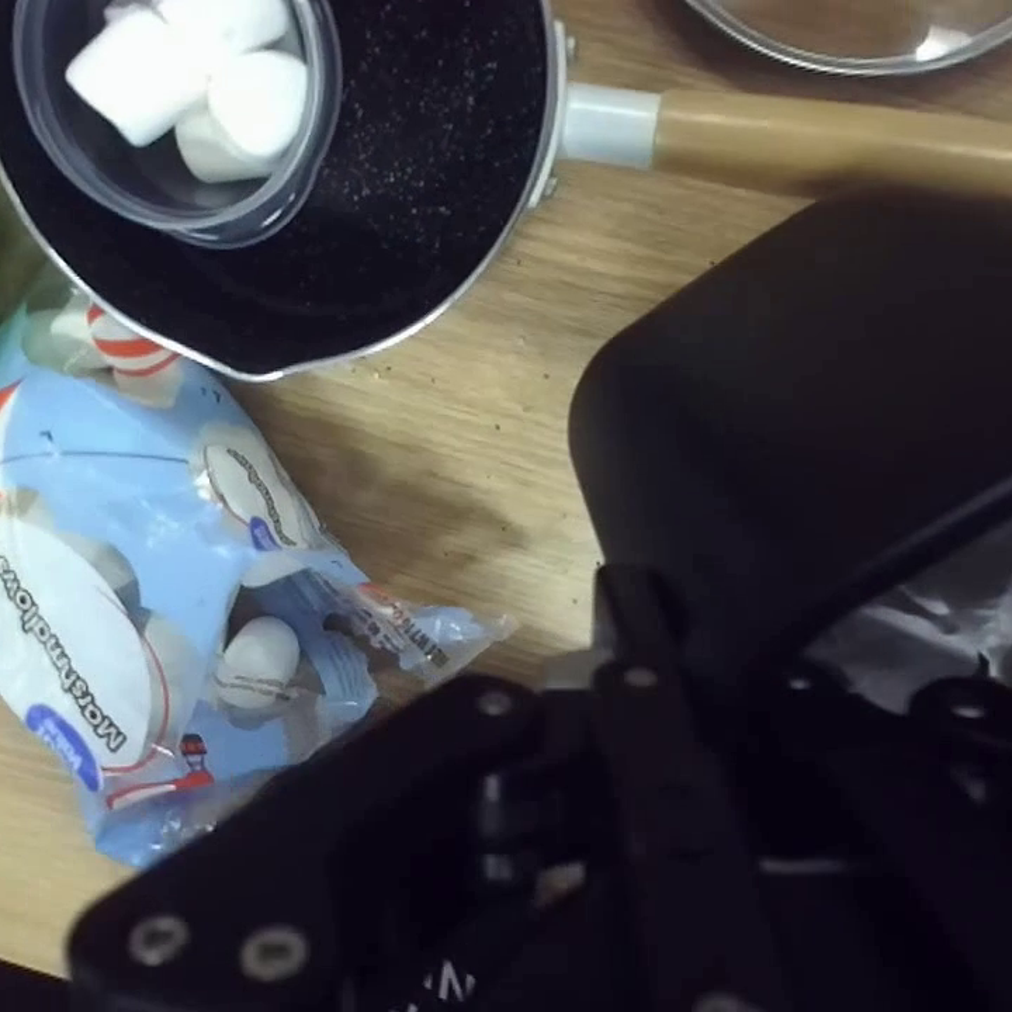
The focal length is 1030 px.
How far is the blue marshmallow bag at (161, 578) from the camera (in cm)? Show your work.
Real size ~ 12.6 cm
Opposite edges: (27, 725), (272, 457)
Apparent size = sqrt((272 - 27)**2 + (725 - 457)**2) = 363 px
Distance = focal length * real size / apparent size = 1030 * 12.6 / 363 = 35.8 cm
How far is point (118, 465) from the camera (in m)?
0.344
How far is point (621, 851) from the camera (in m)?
0.090
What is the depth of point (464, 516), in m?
0.404
